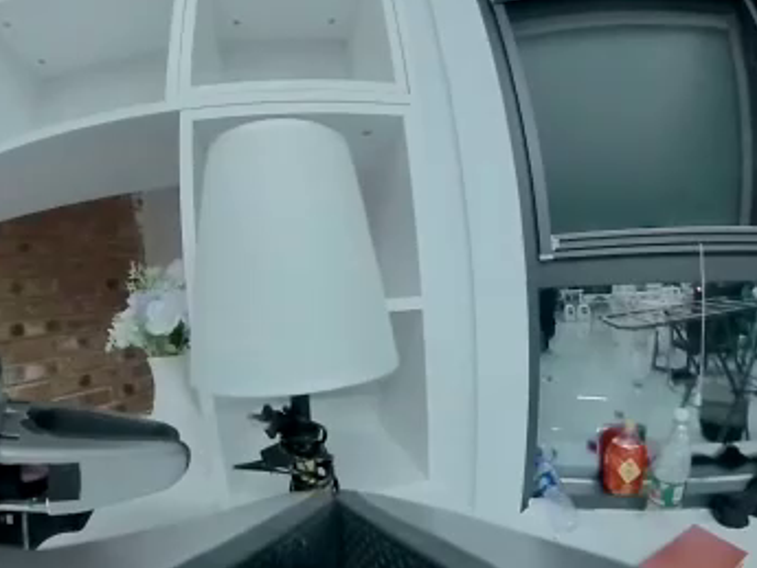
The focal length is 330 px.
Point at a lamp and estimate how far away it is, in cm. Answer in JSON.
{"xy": [284, 259], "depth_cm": 18.4}
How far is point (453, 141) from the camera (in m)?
0.543
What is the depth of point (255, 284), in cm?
18.3
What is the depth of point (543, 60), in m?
0.681
